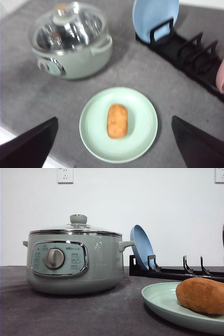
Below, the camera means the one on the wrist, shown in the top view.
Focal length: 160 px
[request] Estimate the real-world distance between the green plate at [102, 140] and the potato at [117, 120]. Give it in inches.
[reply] 2.8 in
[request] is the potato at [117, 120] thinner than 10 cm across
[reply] yes
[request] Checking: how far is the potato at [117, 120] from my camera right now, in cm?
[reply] 37.7 cm
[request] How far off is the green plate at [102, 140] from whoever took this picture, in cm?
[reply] 40.1 cm
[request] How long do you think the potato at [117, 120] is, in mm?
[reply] 85 mm
